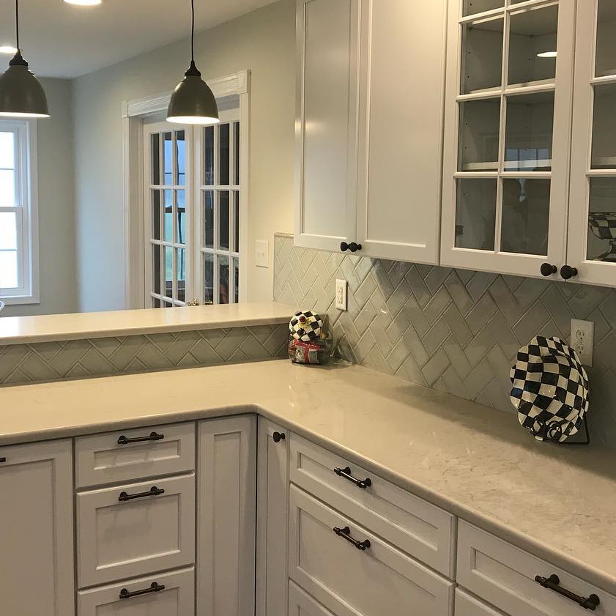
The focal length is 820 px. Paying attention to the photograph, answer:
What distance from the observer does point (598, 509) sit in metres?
1.70

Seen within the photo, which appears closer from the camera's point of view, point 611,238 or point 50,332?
point 611,238

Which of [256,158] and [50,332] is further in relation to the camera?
[256,158]

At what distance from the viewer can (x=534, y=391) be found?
2074 mm

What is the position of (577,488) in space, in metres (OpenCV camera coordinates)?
(0.59, 0.39, 1.82)

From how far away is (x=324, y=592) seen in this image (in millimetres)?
2236

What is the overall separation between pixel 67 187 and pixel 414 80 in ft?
15.5

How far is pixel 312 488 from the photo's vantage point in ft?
7.46

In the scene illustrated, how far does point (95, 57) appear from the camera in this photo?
202 inches

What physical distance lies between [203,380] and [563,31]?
5.19 ft

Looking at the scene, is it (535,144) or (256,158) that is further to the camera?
(256,158)

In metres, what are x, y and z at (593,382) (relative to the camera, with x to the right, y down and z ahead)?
(0.73, 0.19, 2.13)

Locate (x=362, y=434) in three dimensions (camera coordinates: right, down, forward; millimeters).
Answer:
(146, 337, 2190)

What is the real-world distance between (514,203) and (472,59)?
1.33ft

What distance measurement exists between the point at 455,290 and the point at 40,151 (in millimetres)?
4634

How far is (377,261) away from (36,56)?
326 centimetres

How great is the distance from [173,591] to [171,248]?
9.20 ft

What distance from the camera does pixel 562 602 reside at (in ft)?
4.97

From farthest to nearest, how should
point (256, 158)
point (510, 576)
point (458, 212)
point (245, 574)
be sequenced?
point (256, 158)
point (245, 574)
point (458, 212)
point (510, 576)

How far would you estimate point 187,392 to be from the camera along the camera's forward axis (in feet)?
8.50

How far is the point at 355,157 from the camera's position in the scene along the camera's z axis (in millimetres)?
2536

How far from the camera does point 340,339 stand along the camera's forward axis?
3.16 metres

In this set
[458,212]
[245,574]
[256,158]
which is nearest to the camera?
[458,212]
